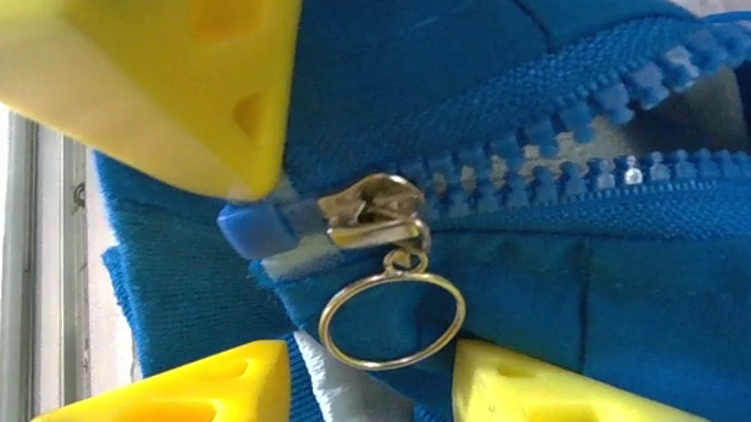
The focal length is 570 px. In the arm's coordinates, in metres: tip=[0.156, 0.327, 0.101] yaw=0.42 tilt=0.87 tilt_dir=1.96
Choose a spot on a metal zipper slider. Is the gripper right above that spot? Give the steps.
Metal zipper slider: pixel (371, 208)
Going straight down, the gripper lands at: (372, 369)
Gap right in the picture: about -0.003 m
Gap up in the picture: about 0.016 m
Picture right, in the arm's axes = (cos(yaw), sin(yaw)) = (cos(0.42), sin(0.42)) = (0.913, 0.408)
Picture up, in the arm's axes = (-sin(yaw), cos(yaw)) = (-0.408, 0.913)
Move = gap right * picture right + gap up * picture up = -0.003 * (0.913, 0.408) + 0.016 * (-0.408, 0.913) = (-0.009, 0.013) m
New position = tip + move = (0.156, 0.327) + (-0.009, 0.013) = (0.147, 0.340) m
Length of the move = sqrt((-0.009)^2 + 0.013^2) = 0.016 m
Lined up (within 0.02 m)? 0.016 < 0.02, so yes
